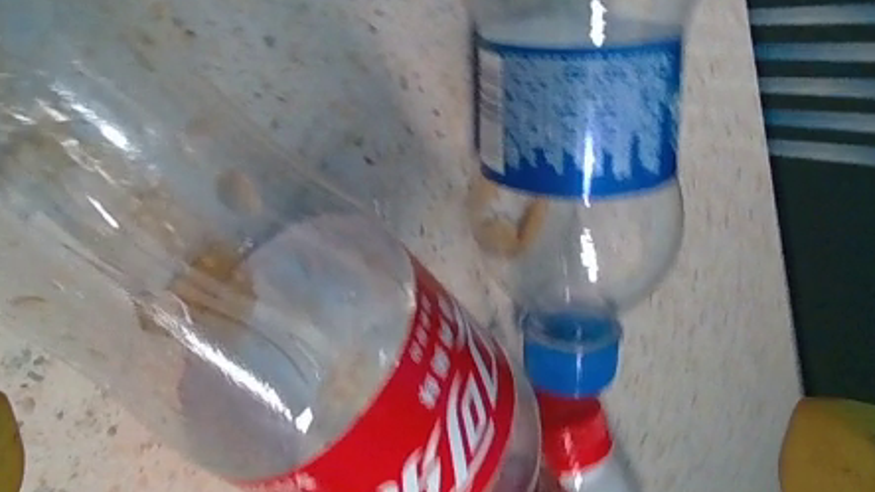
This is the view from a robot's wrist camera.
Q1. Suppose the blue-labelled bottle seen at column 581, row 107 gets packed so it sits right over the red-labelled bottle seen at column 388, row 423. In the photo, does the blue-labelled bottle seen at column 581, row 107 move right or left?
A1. left

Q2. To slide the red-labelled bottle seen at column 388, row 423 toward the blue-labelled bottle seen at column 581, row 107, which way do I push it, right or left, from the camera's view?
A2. right

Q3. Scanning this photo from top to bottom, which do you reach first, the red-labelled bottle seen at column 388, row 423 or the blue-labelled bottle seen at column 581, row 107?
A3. the blue-labelled bottle

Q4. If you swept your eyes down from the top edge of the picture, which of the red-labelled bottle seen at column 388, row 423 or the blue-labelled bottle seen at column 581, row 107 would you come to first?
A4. the blue-labelled bottle

